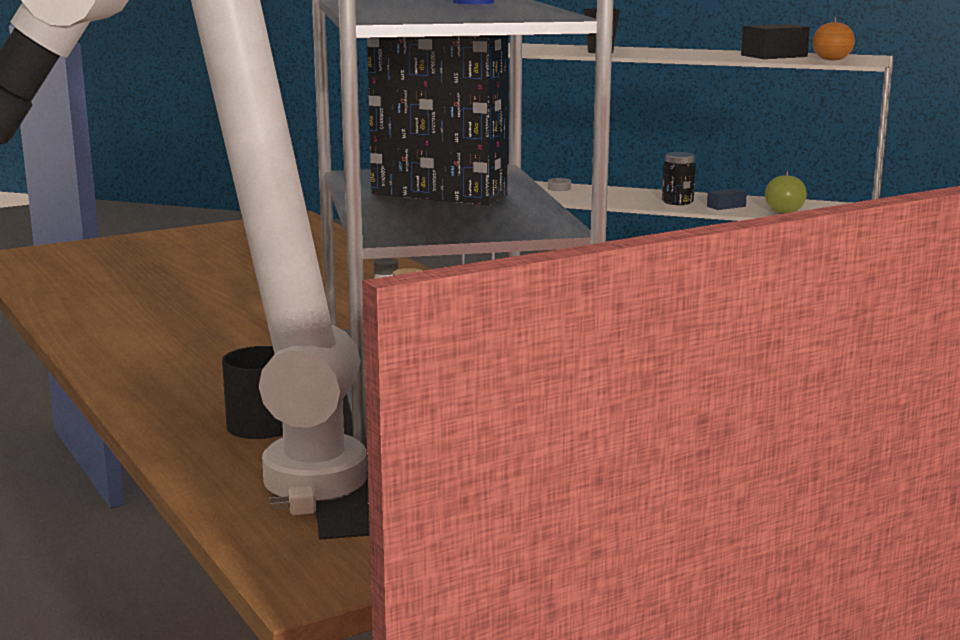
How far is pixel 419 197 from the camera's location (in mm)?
1525

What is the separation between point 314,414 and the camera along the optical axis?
49.22 inches

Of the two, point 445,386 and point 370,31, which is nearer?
point 445,386

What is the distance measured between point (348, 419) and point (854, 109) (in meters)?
3.464

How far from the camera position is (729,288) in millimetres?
891

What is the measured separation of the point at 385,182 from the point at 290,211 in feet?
1.108

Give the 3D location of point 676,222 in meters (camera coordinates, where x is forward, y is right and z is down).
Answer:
(4.819, 0.748, -0.371)

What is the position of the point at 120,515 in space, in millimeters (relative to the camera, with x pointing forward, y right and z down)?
(2698, -766, 417)

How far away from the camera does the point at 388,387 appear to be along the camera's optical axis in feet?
2.514

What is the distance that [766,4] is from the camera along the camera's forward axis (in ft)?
14.705

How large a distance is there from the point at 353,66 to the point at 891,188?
3.664 metres

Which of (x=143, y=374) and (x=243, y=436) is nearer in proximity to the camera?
(x=243, y=436)

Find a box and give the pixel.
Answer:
(439, 117)

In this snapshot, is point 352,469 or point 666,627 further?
point 352,469

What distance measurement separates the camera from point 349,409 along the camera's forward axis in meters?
1.505

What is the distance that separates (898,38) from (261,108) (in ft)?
12.063

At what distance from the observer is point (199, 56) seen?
5264 millimetres

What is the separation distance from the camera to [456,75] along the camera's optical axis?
1.460 m
